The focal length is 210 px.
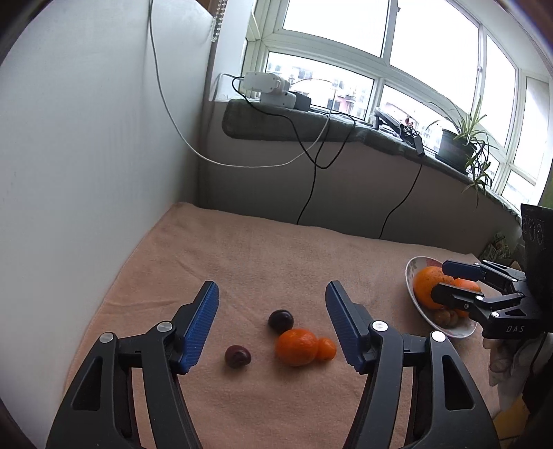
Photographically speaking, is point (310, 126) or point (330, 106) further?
point (330, 106)

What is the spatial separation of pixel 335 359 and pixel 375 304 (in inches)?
4.21

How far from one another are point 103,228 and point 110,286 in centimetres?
7.4

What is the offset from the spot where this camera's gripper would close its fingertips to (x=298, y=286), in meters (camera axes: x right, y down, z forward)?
(0.034, 0.040, 0.139)

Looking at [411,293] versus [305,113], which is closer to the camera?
[411,293]

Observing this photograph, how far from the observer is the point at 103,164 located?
15.3 centimetres

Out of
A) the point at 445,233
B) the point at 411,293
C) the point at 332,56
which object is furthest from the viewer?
the point at 332,56

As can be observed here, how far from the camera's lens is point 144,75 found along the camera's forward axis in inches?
6.48

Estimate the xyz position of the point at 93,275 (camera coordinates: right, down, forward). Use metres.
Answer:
(-0.188, 0.048, 0.160)

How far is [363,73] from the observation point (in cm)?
88.1

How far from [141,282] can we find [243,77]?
51.7 cm

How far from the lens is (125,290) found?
201mm

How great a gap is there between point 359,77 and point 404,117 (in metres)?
0.369

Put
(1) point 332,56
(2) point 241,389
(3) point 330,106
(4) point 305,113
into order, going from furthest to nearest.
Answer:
(3) point 330,106 > (1) point 332,56 > (4) point 305,113 > (2) point 241,389

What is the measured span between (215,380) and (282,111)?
1.519 feet

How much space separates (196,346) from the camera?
0.074 meters

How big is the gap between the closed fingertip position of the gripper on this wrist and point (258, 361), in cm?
10.6

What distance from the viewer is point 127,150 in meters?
0.190

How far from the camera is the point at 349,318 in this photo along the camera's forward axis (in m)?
0.080

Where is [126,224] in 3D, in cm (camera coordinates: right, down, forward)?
(-18.3, -0.7, 22.1)

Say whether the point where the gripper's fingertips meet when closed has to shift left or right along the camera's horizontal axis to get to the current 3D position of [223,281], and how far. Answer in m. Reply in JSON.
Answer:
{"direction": "left", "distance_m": 0.061}

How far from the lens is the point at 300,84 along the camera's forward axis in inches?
38.95

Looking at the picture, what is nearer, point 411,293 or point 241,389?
point 241,389

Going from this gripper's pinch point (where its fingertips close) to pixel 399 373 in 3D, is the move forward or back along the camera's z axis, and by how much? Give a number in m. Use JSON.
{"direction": "back", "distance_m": 0.084}

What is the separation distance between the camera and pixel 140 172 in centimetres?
23.3

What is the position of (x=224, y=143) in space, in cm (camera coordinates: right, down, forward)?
(-10.8, -19.3, 43.9)

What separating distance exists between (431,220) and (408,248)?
24.6 centimetres
